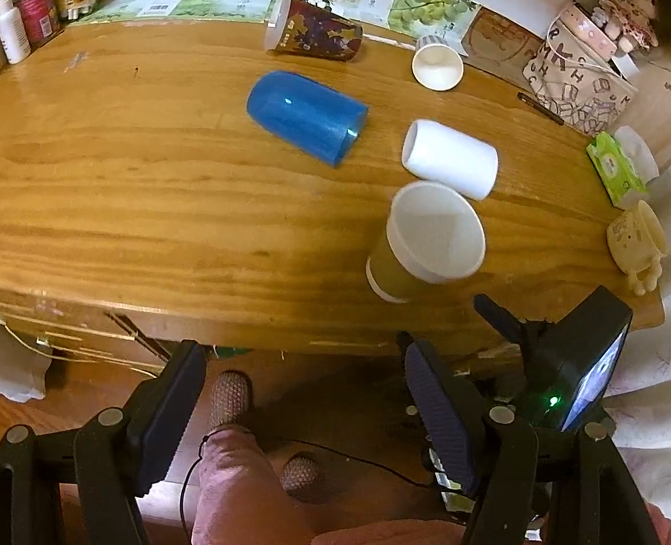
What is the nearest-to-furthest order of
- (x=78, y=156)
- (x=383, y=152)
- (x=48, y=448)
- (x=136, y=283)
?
1. (x=48, y=448)
2. (x=136, y=283)
3. (x=78, y=156)
4. (x=383, y=152)

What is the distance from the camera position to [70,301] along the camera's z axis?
0.692ft

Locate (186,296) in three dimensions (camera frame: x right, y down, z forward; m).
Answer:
(-0.109, 0.019, 0.239)

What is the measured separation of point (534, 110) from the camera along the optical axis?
51.0 cm

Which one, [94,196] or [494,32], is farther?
[494,32]

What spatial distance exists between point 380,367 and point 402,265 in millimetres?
839

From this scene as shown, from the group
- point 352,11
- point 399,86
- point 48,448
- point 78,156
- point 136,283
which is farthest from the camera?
point 352,11

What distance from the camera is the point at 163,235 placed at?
0.827ft

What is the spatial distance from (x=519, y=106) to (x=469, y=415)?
601 millimetres

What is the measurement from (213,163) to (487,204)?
0.290 meters

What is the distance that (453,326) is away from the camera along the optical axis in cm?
28.8

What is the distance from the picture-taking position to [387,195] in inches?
12.82

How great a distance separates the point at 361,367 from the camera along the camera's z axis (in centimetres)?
99.2

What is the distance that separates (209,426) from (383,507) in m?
0.554

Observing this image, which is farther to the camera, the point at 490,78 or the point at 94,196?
the point at 490,78

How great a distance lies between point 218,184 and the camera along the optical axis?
28.4cm

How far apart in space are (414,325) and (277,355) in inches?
28.60

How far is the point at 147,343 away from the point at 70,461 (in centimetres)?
40.0

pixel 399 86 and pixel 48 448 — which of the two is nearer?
pixel 48 448

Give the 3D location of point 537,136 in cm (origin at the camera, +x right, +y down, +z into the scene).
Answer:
(33.4, -21.2, 46.9)

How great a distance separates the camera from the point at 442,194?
23.0 centimetres

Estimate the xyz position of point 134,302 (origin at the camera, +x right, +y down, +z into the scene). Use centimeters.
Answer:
(-14.6, 2.4, 22.6)

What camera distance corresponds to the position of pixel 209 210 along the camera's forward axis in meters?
0.271
